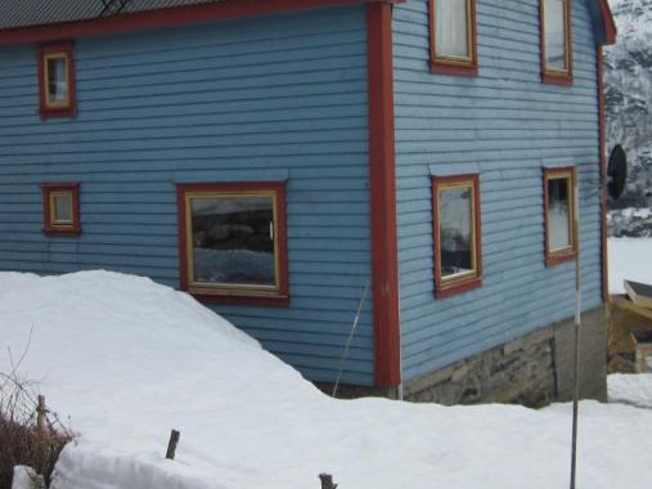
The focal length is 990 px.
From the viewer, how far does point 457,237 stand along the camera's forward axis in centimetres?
1247

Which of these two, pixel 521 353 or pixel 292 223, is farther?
pixel 521 353

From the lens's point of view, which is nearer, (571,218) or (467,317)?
(467,317)

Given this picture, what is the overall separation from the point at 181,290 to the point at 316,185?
2394 millimetres

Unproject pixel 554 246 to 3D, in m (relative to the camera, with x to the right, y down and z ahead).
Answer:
(3.48, 0.02, 15.31)

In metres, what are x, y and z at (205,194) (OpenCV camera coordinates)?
(-1.51, -0.62, 12.27)

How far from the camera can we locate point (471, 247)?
41.9 ft

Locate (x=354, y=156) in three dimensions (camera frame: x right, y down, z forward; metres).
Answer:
(0.31, -0.99, 11.06)

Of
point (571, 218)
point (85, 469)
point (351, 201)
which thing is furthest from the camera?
point (571, 218)

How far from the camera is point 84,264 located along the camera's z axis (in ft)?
44.6

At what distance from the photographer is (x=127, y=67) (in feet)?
42.0

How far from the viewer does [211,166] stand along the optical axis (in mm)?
12164

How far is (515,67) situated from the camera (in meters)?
14.0

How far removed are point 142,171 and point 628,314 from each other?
26.4 m

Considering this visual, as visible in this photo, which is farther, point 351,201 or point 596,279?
point 596,279

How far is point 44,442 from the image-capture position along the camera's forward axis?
7.35 metres

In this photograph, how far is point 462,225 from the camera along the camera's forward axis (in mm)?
12578

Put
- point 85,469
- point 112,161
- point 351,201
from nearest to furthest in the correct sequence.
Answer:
point 85,469 → point 351,201 → point 112,161

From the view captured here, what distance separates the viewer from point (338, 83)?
11080mm

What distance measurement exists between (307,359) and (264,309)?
83 cm

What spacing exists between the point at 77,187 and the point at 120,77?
66.8 inches

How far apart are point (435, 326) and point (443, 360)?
1.61ft

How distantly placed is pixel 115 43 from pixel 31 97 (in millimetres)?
1825
